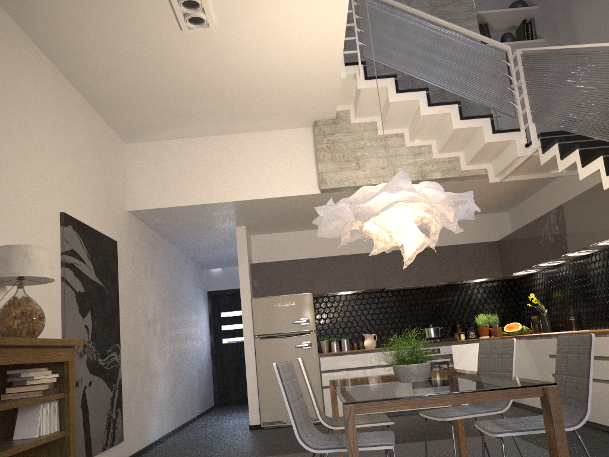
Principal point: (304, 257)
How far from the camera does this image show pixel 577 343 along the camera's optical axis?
2.91 metres

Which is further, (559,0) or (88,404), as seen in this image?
(559,0)

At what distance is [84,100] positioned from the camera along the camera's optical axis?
5.11 metres

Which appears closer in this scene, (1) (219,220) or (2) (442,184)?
(2) (442,184)

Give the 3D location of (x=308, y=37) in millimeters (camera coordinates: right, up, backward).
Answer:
(33, 1854, -4433)

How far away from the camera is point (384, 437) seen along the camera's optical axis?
2.91 metres

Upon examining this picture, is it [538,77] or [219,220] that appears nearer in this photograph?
[538,77]

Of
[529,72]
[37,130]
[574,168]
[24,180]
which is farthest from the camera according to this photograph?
[574,168]

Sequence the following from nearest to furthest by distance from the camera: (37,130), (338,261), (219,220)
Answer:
(37,130), (219,220), (338,261)

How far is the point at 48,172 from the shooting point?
4.21 metres

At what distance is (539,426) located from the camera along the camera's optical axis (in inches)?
111

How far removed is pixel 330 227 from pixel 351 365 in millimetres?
3917

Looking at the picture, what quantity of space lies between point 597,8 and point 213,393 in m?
8.61

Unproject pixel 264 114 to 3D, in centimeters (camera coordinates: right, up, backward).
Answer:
(-44, 157, -580)

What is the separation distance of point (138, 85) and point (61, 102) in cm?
72

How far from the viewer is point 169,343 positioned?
7374mm

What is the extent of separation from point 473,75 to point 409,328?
12.4 feet

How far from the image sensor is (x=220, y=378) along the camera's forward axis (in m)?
10.4

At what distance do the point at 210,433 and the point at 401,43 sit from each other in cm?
522

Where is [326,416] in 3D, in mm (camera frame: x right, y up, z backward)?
(156, -1142, -3777)

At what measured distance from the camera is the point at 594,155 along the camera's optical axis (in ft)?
13.7

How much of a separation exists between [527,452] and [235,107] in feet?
13.9

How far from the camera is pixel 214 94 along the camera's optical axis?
5260 millimetres
